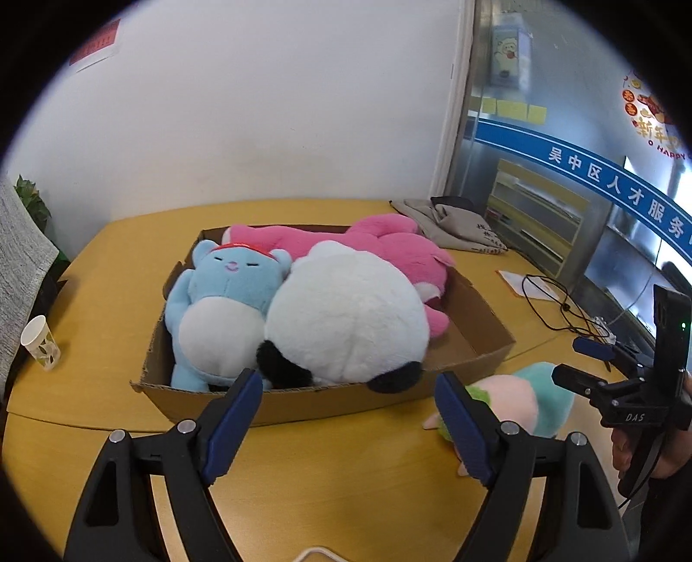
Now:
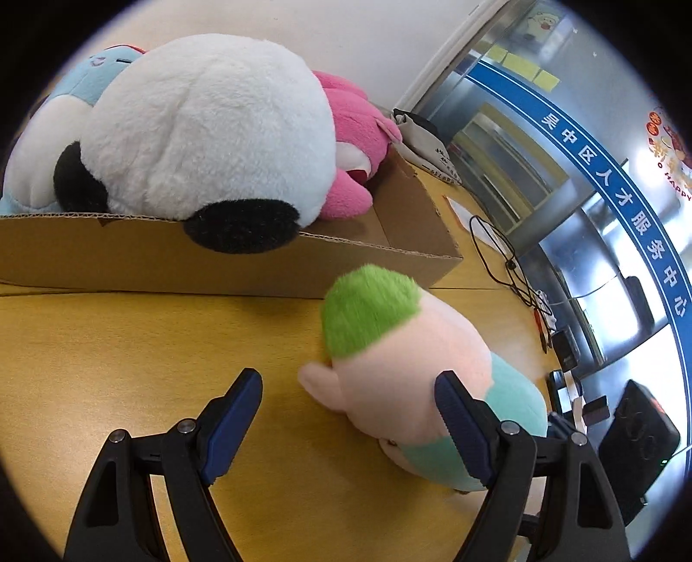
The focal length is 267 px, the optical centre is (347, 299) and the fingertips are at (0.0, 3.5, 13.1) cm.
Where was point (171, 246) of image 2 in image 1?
[352, 393]
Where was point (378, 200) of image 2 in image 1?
[451, 309]
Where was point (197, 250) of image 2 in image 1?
[371, 393]
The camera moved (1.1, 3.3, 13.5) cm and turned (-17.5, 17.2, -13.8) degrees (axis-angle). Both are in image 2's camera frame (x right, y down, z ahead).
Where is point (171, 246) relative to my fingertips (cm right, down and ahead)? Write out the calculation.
Same point in image 1: (352, 393)
Lens distortion: too large to triangulate
Depth by eye ≈ 12.0 cm
Right of the camera ≈ -9.6 cm
Down from the camera ≈ -2.9 cm
From the fingertips = (right, down, depth) - fingertips = (-9.6, -2.9, 12.0) - (0.0, 3.5, 13.1) = (-9.6, -6.4, -1.1) cm
Is that point where the fingertips would close? no
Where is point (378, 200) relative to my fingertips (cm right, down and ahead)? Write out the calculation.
Same point in image 1: (451, 309)
Lens distortion: too large to triangulate
Depth by eye ≈ 33.2 cm
Right of the camera ≈ 4.0 cm
Down from the camera ≈ -13.0 cm
From the fingertips = (right, down, depth) - fingertips = (4.0, -13.0, 33.2) - (0.0, 3.5, 13.1) = (4.0, -16.5, 20.1) cm
Is that point where the fingertips would close? no
